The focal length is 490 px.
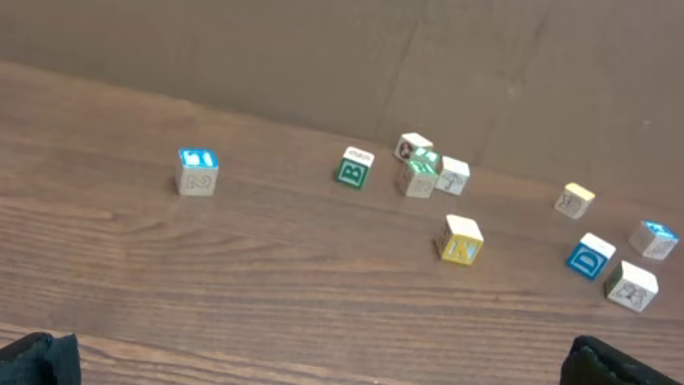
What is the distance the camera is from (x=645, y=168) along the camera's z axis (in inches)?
27.59

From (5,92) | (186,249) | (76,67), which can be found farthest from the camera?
(76,67)

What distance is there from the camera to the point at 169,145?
486 mm

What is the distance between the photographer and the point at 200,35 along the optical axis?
0.565m

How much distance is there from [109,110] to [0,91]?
0.354ft

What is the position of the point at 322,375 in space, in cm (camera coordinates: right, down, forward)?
(-1.3, 11.3, 30.3)

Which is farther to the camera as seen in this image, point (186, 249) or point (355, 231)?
point (355, 231)

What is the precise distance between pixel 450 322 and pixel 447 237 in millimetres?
90

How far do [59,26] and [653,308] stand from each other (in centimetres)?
70.1

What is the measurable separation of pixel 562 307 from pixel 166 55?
500 mm

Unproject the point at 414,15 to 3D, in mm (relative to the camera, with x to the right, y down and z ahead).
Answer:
(82, -204, 572)

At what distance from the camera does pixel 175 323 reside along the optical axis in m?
0.301

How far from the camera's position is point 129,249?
343mm

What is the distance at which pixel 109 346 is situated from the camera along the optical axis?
0.894ft

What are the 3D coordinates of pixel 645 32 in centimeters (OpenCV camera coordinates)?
(35.8, -19.0, 60.4)

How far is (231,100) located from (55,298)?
0.367 m

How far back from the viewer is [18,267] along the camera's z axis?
11.77 inches

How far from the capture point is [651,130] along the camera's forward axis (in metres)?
0.672

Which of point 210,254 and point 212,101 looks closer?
point 210,254

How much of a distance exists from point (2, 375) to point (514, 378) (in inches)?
13.46

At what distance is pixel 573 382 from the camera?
9.0 centimetres

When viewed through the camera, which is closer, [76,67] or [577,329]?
[577,329]

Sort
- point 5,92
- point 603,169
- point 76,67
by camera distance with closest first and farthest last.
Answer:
point 5,92
point 76,67
point 603,169
